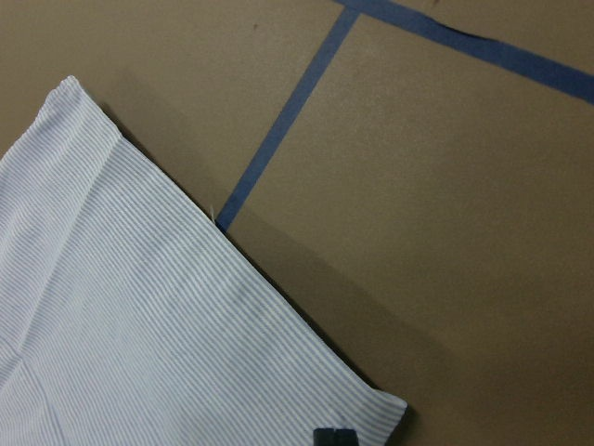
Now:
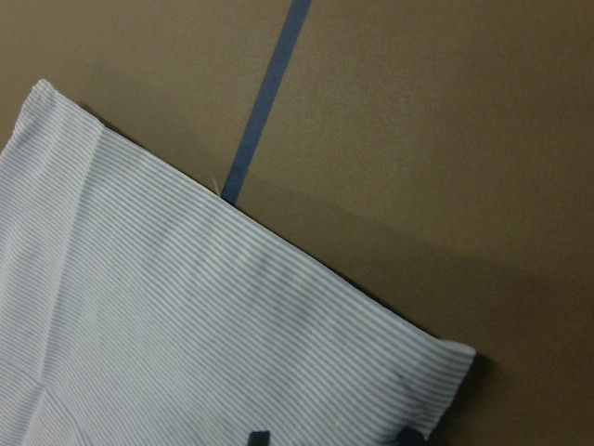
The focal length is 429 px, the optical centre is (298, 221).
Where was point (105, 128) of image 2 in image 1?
[122, 137]
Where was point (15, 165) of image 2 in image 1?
[32, 150]
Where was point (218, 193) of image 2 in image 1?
[213, 219]
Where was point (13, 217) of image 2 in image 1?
[21, 197]
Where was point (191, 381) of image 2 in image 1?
[158, 383]
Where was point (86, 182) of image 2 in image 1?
[96, 182]
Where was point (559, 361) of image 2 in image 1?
[474, 431]
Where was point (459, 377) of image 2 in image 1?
[392, 426]
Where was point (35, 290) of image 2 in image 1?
[30, 268]
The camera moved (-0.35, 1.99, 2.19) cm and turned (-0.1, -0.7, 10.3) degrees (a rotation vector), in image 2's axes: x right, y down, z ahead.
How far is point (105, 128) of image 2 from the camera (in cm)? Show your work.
Match in image 1: (122, 137)
Lens distortion: small
With the camera's turn undone = (122, 137) rotated by (0.1, 0.7, -10.3) degrees = (116, 169)
Parallax in y = 169 - 128 = 41 px
Pixels from centre = 169 - 221 = -52 px
Depth = (focal length × move down - pixels from centre × move ahead) / parallax = (429 × 1.99 - (-52) × 2.19) / 41 = (853.71 - (-113.88)) / 41 = 967.59 / 41 = 23.6 cm
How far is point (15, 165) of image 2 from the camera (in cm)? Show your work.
Match in image 1: (32, 150)
Lens distortion: small
With the camera's turn undone = (32, 150) rotated by (0.1, 0.7, -10.3) degrees = (31, 198)
Parallax in y = 198 - 165 = 33 px
Pixels from centre = 198 - 221 = -23 px
Depth = (focal length × move down - pixels from centre × move ahead) / parallax = (429 × 1.99 - (-23) × 2.19) / 33 = (853.71 - (-50.37)) / 33 = 904.08 / 33 = 27.4 cm
